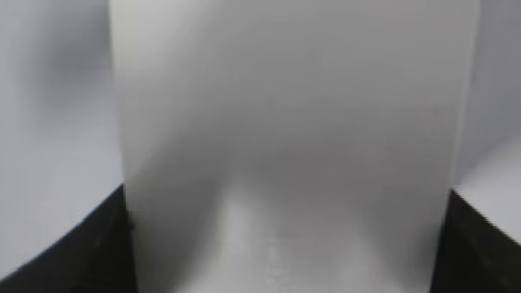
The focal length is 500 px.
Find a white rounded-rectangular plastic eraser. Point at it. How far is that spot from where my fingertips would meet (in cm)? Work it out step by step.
Where the fingertips would meet: pixel (278, 205), depth ≈ 12.1 cm
White rounded-rectangular plastic eraser: pixel (294, 47), depth ≈ 9.1 cm
Ahead = object depth - fingertip depth = 9.1 - 12.1 = -3.0 cm
Right of the fingertips ≈ 0.3 cm
Down from the fingertips ≈ -3.5 cm
Straight-line distance = √(ahead² + right² + down²) = √((-3.0)² + 0.3² + (-3.5)²) = 4.6 cm
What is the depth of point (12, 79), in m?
0.123
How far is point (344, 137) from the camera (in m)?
0.096
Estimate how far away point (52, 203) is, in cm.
13.9
